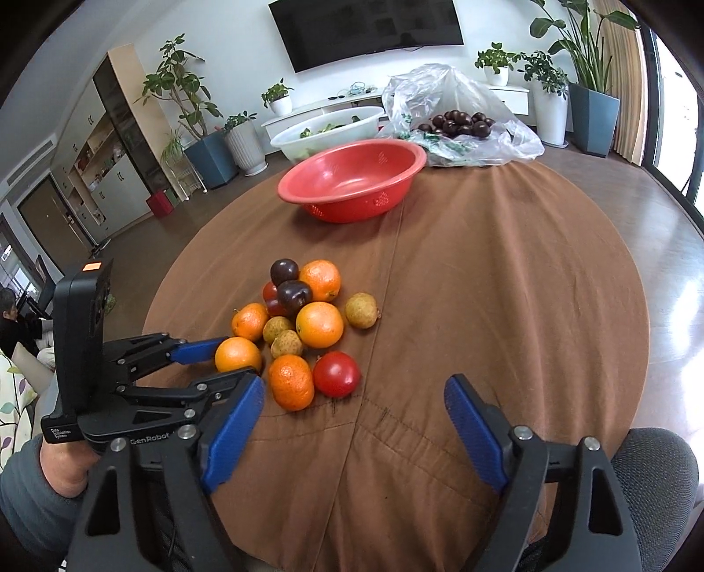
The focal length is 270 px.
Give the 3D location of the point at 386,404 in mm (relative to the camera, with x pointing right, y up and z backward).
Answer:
(22, -66, -172)

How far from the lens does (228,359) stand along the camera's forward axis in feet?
0.630

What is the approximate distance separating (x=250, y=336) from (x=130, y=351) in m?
0.113

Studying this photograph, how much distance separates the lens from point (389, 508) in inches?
4.98

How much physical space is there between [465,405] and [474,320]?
0.387ft

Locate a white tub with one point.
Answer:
(325, 130)

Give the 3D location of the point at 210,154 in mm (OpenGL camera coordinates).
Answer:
(-1287, 1366, -1903)

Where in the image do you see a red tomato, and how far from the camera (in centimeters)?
(336, 374), 17.2 centimeters

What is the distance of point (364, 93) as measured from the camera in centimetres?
156.3

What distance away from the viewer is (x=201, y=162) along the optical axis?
6.483 ft

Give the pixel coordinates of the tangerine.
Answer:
(291, 387)

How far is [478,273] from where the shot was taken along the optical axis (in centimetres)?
22.0

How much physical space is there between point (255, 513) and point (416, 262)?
0.251m

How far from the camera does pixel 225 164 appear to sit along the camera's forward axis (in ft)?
6.843

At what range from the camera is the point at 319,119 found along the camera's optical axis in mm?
517

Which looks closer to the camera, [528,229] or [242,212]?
[528,229]

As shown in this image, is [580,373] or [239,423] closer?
[239,423]

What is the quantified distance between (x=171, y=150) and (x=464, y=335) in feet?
9.997

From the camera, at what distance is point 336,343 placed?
0.706 ft

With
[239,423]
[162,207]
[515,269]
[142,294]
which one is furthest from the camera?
[162,207]
